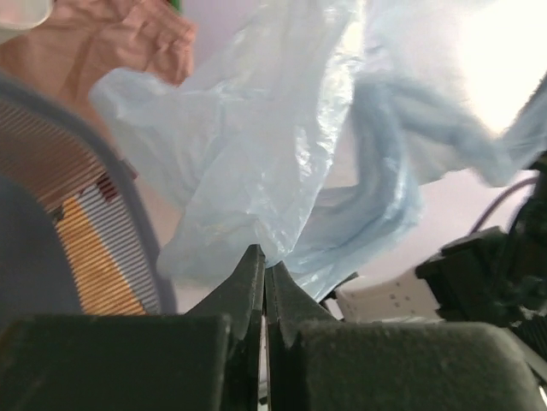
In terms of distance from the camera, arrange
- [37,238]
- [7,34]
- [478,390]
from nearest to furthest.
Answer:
[478,390]
[7,34]
[37,238]

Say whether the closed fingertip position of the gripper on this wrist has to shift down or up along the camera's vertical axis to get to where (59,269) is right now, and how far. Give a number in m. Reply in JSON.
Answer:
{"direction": "down", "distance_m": 0.049}

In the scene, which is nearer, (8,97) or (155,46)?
(8,97)

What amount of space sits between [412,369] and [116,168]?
40.8 cm

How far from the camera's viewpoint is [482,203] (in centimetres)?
81.8

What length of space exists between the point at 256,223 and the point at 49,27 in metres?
0.498

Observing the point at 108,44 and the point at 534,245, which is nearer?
the point at 534,245

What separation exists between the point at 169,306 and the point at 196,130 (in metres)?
0.246

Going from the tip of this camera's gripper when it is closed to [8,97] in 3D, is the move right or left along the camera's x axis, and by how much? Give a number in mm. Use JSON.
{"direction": "left", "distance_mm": 209}

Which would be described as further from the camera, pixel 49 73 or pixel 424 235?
pixel 424 235

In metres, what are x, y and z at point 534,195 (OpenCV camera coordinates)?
(0.191, -0.007, 0.271)

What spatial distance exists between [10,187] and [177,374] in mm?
430

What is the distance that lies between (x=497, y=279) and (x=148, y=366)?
0.357 meters

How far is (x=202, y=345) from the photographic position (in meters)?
0.033

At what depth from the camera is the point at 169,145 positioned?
158 millimetres

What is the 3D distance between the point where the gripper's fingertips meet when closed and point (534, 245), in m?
0.241

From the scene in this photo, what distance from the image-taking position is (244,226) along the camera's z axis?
139mm

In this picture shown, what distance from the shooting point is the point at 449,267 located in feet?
1.137

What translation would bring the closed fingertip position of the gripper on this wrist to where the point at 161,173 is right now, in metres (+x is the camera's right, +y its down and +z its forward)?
(-0.045, -0.034, 0.010)

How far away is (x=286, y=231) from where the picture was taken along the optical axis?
0.450ft

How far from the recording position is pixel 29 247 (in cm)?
39.5

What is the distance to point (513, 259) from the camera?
0.301m

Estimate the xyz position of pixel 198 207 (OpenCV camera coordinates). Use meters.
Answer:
(-0.029, 0.001, 0.144)

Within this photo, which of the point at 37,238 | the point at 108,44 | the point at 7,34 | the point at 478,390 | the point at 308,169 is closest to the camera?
the point at 478,390

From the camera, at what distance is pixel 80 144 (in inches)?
14.67

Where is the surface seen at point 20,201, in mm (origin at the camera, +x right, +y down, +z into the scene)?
(-267, -4, 379)

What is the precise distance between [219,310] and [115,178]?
1.160ft
